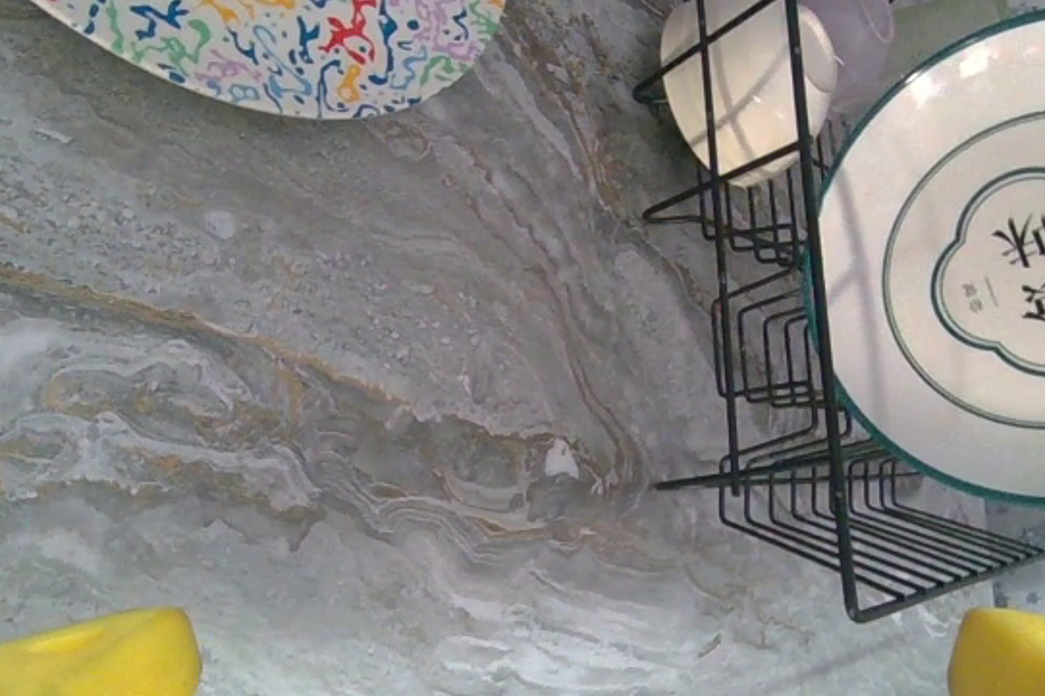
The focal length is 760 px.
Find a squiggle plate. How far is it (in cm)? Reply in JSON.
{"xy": [319, 10], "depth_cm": 28.6}
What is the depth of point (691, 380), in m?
0.440
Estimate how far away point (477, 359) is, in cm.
33.3
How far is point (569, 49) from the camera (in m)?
0.410
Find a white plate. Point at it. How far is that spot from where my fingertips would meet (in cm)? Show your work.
Where the fingertips would meet: pixel (573, 652), depth ~ 9.3 cm
White plate: pixel (997, 203), depth ~ 33.9 cm
Ahead = object depth - fingertip depth = 33.9 - 9.3 = 24.6 cm
Right of the fingertips ~ 19.5 cm
Down from the fingertips ~ -10.9 cm
Straight-line distance = sqrt(ahead**2 + right**2 + down**2) = sqrt(24.6**2 + 19.5**2 + (-10.9)**2) = 33.2 cm
